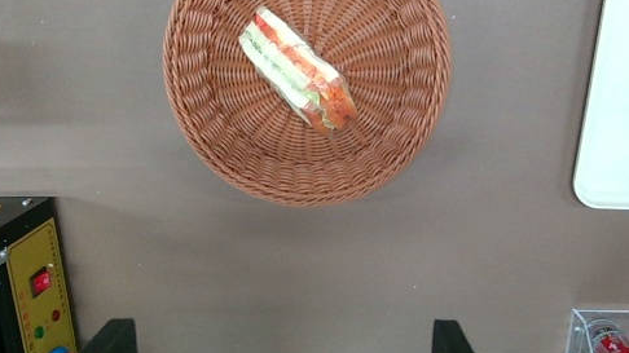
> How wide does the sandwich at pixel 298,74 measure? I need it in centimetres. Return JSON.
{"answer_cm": 5.0}
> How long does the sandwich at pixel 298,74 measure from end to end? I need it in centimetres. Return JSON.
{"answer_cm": 14.3}
